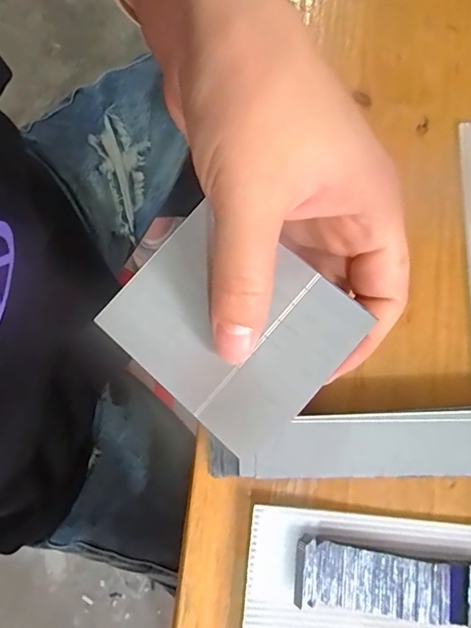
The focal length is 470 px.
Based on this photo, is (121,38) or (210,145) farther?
(121,38)

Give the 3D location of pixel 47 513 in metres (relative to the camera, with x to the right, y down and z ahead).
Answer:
(-0.184, 0.195, 0.463)

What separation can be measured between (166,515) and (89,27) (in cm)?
117.7

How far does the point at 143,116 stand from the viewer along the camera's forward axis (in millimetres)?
571

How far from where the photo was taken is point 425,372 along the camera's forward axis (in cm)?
24.9

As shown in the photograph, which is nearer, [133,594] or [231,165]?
[231,165]

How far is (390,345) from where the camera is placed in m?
0.251

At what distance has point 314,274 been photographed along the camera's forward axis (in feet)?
0.555

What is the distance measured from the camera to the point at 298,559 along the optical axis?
0.738 feet

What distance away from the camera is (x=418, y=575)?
0.736ft

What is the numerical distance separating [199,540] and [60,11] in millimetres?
1352

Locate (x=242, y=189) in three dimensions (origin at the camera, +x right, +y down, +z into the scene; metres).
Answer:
(0.002, -0.036, 0.137)

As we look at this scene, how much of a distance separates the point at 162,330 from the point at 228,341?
0.089 feet

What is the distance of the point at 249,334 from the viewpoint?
15.7cm

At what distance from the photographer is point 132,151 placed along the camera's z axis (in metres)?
0.576

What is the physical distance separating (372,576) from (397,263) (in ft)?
0.505

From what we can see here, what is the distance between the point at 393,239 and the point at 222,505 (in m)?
0.155

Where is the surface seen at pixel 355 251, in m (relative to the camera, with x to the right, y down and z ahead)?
(0.042, -0.022, 0.165)

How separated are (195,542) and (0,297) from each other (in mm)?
182

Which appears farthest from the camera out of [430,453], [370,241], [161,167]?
[161,167]

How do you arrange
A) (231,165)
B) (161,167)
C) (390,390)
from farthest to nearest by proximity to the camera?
1. (161,167)
2. (390,390)
3. (231,165)

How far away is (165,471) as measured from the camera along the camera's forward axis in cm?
51.5

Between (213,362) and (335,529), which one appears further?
(335,529)
